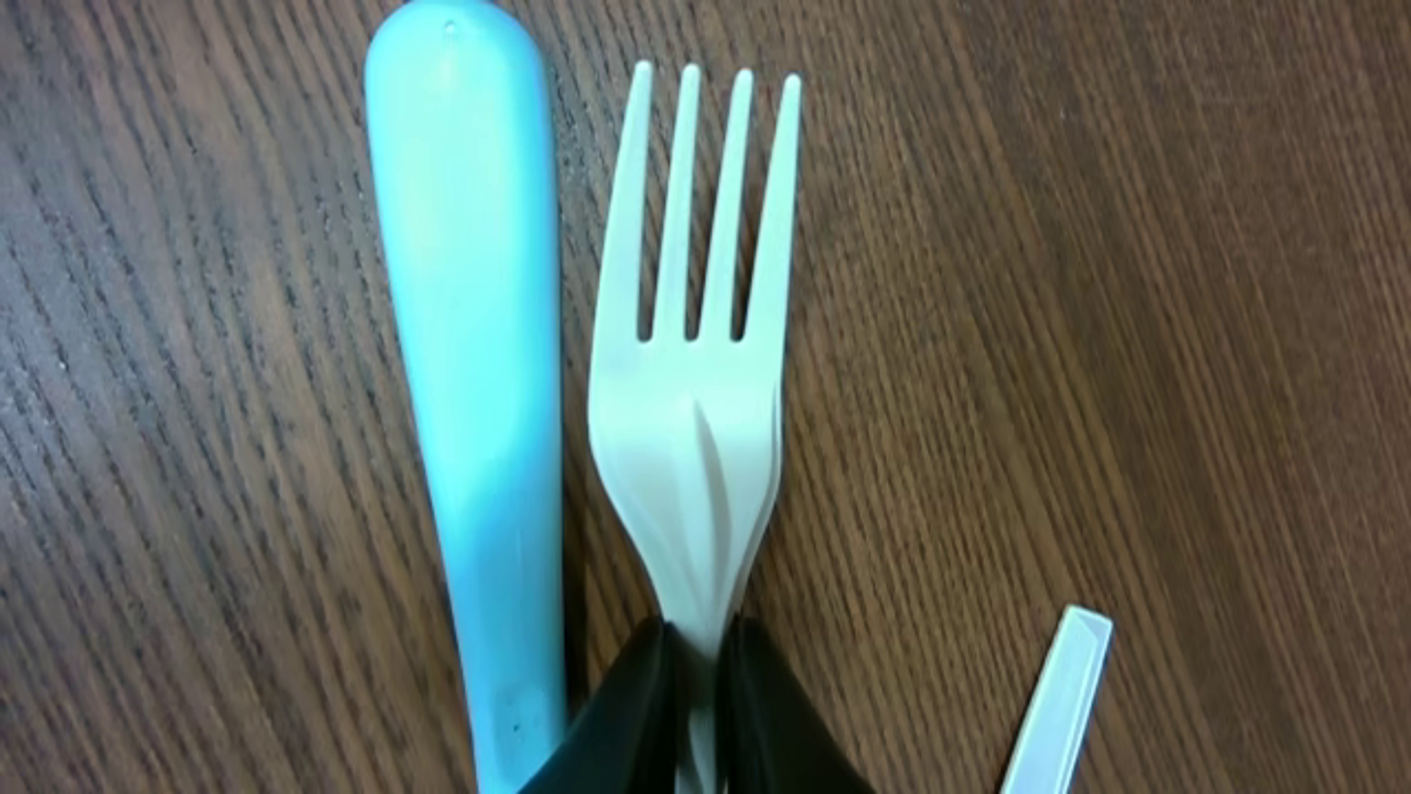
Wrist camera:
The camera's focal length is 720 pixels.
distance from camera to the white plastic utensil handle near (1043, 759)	11.0 cm
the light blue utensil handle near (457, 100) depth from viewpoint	8.1 cm
